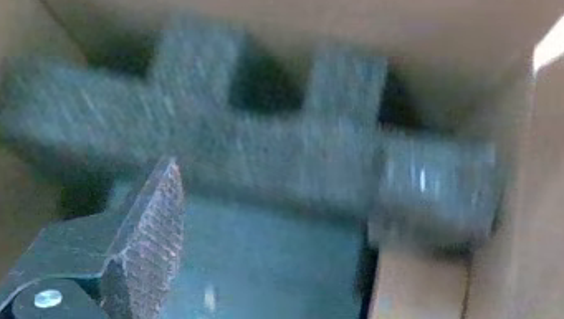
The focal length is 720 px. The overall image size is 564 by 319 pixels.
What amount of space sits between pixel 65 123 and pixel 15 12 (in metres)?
0.06

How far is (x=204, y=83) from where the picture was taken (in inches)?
14.20

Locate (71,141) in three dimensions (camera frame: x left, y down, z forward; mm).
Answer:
(99, -9, 358)

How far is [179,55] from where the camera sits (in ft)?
1.20

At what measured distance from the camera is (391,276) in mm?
385

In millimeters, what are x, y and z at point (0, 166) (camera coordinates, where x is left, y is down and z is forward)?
(138, 3, 378)

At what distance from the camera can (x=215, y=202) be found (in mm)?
423

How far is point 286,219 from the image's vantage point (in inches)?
16.53

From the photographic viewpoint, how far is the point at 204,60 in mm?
364

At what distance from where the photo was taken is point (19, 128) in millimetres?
359

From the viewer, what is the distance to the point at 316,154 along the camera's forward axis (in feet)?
1.16

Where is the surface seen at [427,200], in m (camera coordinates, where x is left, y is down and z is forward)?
(-0.070, 0.020, 0.341)

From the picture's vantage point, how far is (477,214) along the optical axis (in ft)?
1.11

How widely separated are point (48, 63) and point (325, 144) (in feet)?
0.46
